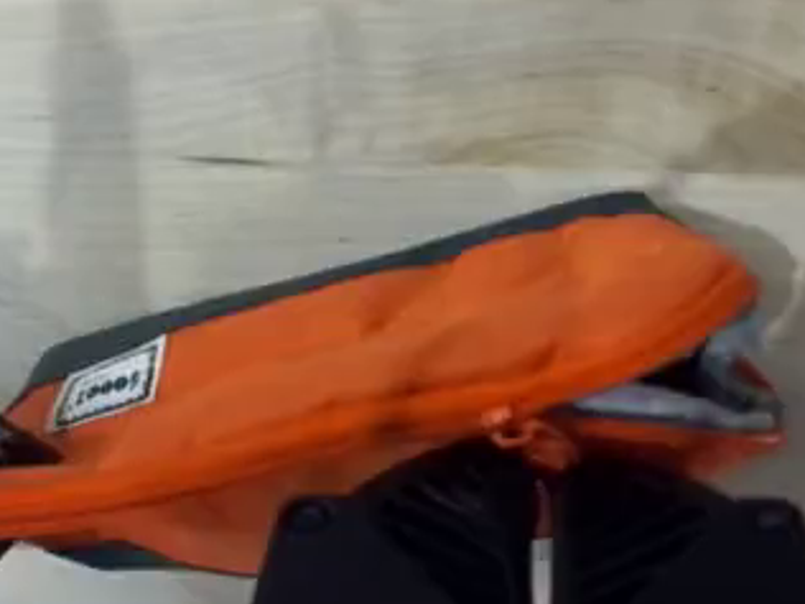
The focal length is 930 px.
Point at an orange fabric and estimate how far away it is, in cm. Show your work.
Location: (373, 370)
Edges: (0, 539), (711, 244)
Span in pixels = sqrt((711 - 0)**2 + (539 - 244)**2) = 770 px
True span ~ 17.4 cm
Depth = focal length * true span / span in pixels = 930 * 17.4 / 770 = 21.0 cm
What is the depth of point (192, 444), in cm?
20.2
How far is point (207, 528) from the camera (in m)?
0.213
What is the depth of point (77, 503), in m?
0.212
